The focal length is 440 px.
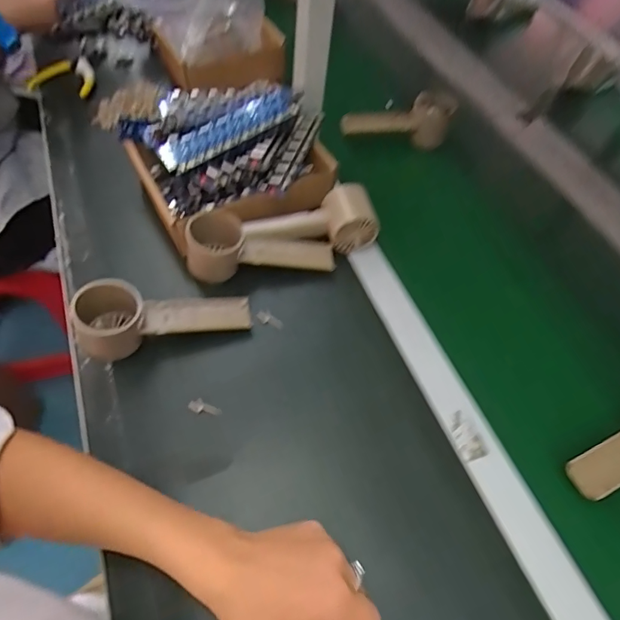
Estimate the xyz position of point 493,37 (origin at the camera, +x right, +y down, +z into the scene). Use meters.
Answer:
(0.414, -0.614, 0.998)

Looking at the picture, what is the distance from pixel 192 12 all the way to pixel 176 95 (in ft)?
0.73

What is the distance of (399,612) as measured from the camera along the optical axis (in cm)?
36.8

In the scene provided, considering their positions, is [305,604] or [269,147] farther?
[269,147]

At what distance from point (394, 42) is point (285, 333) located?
2.853 ft

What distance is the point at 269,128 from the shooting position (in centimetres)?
47.7

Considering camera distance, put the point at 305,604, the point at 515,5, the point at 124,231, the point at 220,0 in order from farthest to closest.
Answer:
the point at 515,5, the point at 220,0, the point at 124,231, the point at 305,604

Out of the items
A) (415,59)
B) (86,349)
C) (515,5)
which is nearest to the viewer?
(86,349)

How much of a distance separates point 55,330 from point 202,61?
0.99 metres

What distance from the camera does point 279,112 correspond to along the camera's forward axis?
1.581 ft

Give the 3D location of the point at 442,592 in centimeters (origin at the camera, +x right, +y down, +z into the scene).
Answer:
(11.3, 24.2, 36.9)

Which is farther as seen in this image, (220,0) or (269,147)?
(220,0)

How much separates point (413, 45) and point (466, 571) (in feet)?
3.49

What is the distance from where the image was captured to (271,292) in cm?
47.7

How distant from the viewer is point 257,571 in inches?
10.34

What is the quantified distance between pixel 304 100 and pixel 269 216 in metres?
0.16

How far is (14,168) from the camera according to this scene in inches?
28.57

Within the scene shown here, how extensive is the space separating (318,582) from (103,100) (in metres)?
0.68

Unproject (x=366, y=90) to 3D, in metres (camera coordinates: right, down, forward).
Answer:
(0.145, -0.567, 1.142)

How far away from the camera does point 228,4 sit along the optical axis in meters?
0.65

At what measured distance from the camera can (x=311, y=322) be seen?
468 mm

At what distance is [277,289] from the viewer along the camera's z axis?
47.9 centimetres
